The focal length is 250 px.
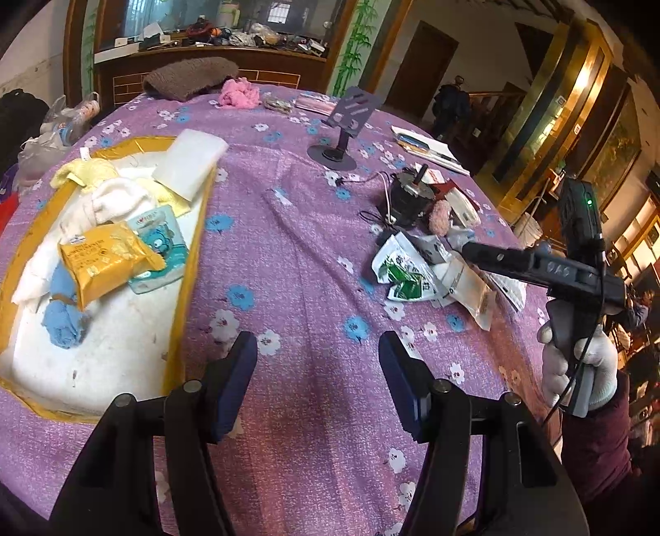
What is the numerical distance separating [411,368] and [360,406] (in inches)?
3.92

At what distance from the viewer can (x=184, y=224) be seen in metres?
0.212

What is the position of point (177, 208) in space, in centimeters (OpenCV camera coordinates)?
(-13.4, -6.0, 21.4)

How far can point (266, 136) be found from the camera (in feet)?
1.177

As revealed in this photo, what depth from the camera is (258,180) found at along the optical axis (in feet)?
0.932

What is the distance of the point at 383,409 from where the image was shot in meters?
0.162

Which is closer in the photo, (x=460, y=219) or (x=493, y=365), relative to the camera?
(x=493, y=365)

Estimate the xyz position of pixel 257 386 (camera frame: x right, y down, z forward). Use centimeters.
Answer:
(-3.9, 7.5, 15.3)

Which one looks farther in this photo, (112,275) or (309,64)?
(309,64)

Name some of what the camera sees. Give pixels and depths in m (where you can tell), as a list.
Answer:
- yellow pack (103,259): 0.131 m
- yellow-rimmed white tray (175,330): 0.118 m
- pink cloth (239,93): 0.409 m
- teal pouch (159,243): 0.171 m
- blue cloth (62,317)
- phone stand (344,128): 0.327 m

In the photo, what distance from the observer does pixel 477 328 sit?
237mm

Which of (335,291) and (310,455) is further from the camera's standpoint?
(335,291)

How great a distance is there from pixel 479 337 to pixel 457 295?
57mm

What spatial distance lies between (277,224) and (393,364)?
0.188 metres

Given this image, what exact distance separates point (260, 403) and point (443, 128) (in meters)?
3.477

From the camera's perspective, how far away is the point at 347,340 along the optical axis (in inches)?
7.51

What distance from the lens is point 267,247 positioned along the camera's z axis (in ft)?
0.748

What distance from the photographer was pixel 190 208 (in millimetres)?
222
